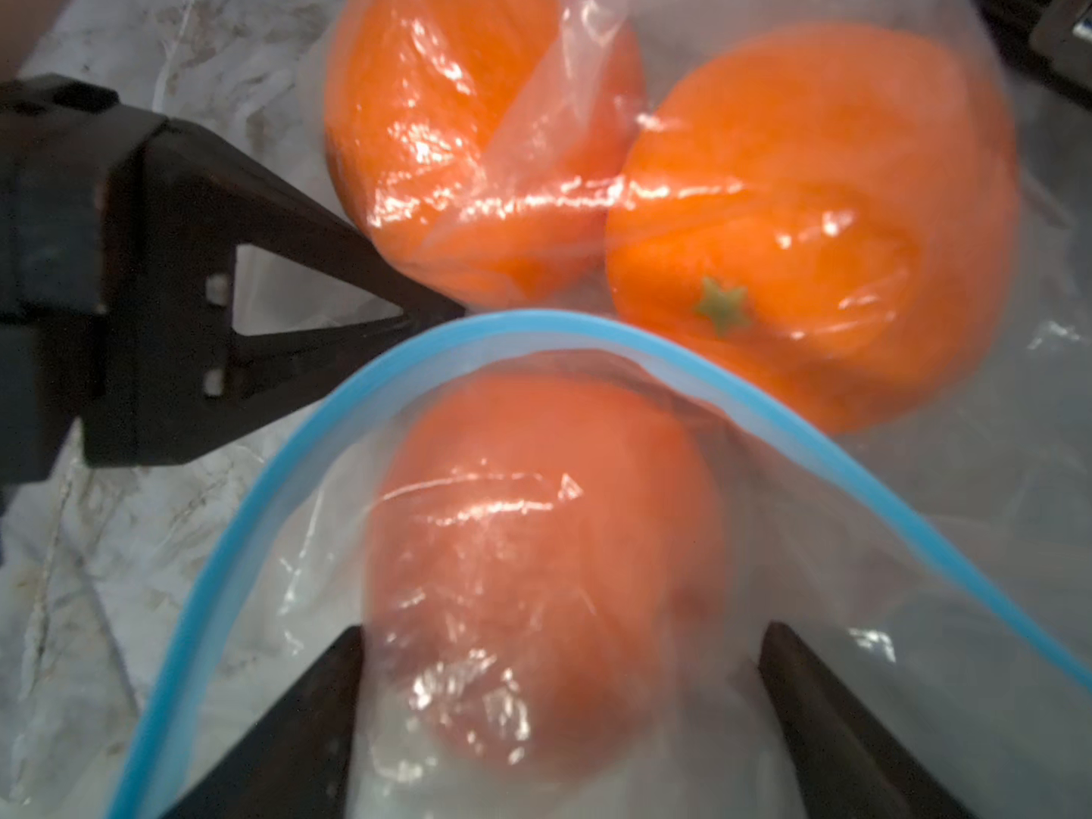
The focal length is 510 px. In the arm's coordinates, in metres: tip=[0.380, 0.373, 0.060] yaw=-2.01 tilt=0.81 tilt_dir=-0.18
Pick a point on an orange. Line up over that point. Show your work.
Orange: at (813, 221)
Where the gripper would land: (609, 621)
Gap right in the picture ≈ 0.048 m
Gap up in the picture ≈ 0.069 m
Picture right, in the arm's axes = (cos(yaw), sin(yaw)) = (cos(-2.01), sin(-2.01)) = (-0.425, -0.905)
Picture up, in the arm's axes = (-sin(yaw), cos(yaw)) = (0.905, -0.425)
Move = gap right × picture right + gap up × picture up = 0.048 × (-0.425, -0.905) + 0.069 × (0.905, -0.425) = (0.042, -0.073) m
Goal = tip + move = (0.380, 0.373) + (0.042, -0.073) = (0.422, 0.300) m
Length of the move = √(0.042² + (-0.073)²) = 0.084 m
Already lined up (within 0.02 m)? 0.084 ≥ 0.02, so no
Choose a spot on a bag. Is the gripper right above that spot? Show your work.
Bag: at (1065, 703)
Where the gripper would land: (609, 621)
Gap right in the picture ≈ 0.095 m
Gap up in the picture ≈ -0.010 m
Picture right, in the arm's axes = (cos(yaw), sin(yaw)) = (cos(-2.01), sin(-2.01)) = (-0.425, -0.905)
Picture up, in the arm's axes = (-sin(yaw), cos(yaw)) = (0.905, -0.425)
Move = gap right × picture right + gap up × picture up = 0.095 × (-0.425, -0.905) + (-0.010) × (0.905, -0.425) = (-0.049, -0.082) m
Goal = tip + move = (0.380, 0.373) + (-0.049, -0.082) = (0.331, 0.291) m
Length of the move = √((-0.049)² + (-0.082)²) = 0.096 m
Lined up (within 0.02 m)? 0.096 ≥ 0.02, so no
